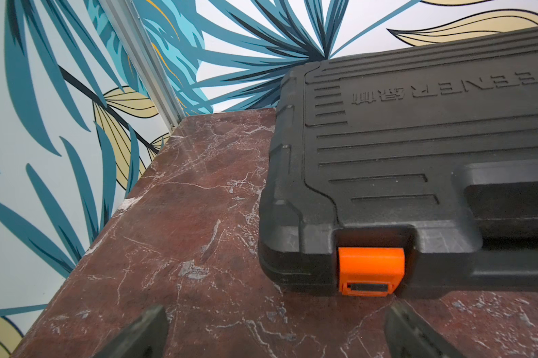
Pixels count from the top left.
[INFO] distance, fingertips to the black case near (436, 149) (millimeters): 151
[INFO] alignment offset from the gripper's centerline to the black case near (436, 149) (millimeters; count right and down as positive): [114, -35]
